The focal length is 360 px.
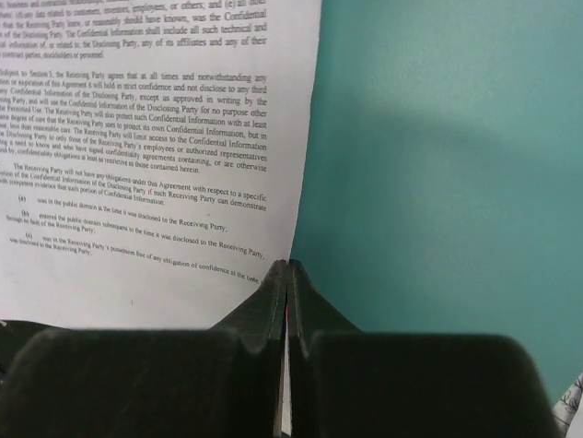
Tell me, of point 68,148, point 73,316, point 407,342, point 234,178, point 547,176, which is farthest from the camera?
point 73,316

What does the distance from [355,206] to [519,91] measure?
7.5 cm

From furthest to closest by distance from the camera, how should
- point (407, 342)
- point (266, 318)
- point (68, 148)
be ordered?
point (68, 148) → point (266, 318) → point (407, 342)

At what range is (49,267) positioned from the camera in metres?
0.213

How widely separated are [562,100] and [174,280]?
18.8 centimetres

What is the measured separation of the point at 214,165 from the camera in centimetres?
16.9

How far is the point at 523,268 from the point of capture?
0.487 ft

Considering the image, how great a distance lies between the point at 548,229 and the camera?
0.469 ft

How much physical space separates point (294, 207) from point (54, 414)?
0.454ft

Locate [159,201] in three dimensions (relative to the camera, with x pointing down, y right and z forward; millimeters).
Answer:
(-9, -66, 181)

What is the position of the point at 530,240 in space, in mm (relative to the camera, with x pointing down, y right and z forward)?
(9, 97, 145)

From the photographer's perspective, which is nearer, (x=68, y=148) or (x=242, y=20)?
(x=242, y=20)

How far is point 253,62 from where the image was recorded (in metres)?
0.152

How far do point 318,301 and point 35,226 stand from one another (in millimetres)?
191

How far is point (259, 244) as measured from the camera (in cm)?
17.3

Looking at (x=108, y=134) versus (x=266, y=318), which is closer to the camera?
(x=266, y=318)

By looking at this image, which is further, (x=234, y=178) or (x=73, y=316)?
(x=73, y=316)

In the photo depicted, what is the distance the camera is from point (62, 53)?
175 mm

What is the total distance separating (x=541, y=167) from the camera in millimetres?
138

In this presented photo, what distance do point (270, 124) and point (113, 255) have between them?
0.377 ft

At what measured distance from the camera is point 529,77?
5.19 inches

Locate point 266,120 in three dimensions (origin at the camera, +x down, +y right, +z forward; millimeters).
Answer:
(-43, -11, 157)
